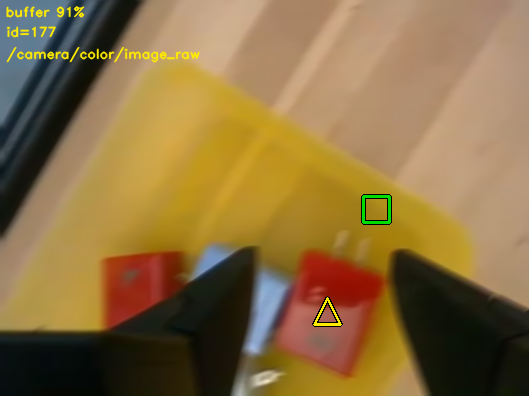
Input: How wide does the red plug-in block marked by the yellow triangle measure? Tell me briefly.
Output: 0.043 metres or so.
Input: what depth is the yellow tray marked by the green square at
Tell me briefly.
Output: I'd estimate 0.214 metres.
